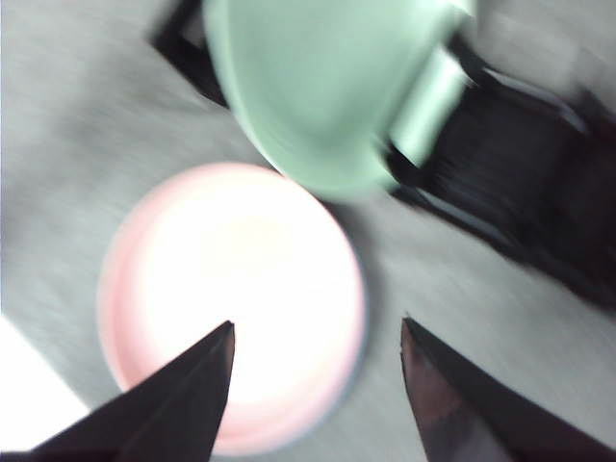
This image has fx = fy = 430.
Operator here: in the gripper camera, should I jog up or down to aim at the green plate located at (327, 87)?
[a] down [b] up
[b]
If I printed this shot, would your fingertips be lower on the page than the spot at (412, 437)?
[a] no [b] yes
[a]
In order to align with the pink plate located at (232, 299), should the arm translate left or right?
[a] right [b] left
[b]
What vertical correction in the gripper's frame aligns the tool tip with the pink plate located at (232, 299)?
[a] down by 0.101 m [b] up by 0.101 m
[a]
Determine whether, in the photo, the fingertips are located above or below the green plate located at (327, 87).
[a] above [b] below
[b]
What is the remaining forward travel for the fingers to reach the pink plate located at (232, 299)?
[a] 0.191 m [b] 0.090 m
[a]
